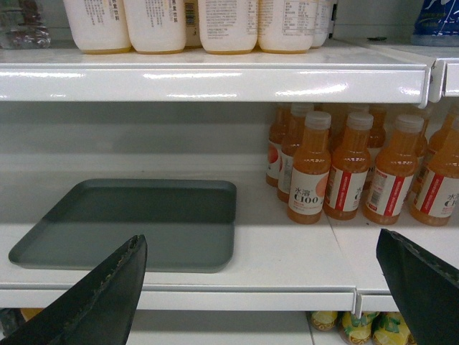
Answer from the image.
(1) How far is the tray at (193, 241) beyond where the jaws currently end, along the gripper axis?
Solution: 11.1 inches
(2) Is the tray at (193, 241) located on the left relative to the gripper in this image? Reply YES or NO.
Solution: YES
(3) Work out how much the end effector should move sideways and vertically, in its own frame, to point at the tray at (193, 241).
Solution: 3.2 inches left and 10.2 inches down
